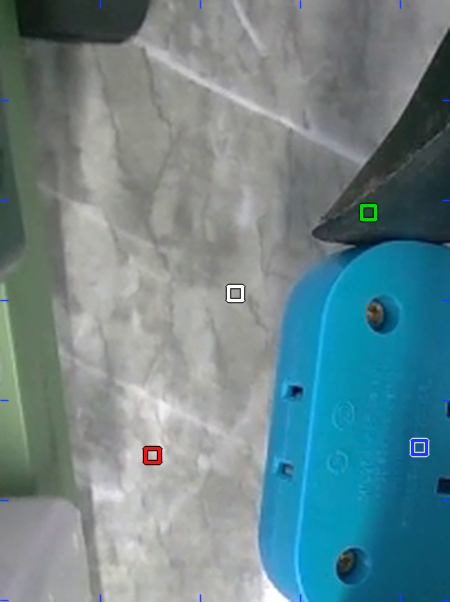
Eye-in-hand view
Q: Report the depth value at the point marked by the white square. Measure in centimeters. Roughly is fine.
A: 23
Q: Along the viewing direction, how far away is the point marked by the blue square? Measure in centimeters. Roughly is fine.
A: 14
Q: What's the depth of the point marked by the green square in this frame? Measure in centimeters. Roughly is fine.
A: 12
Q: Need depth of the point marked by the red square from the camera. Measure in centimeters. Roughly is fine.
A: 23
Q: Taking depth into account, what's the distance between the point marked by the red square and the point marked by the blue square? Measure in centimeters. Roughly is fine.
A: 11
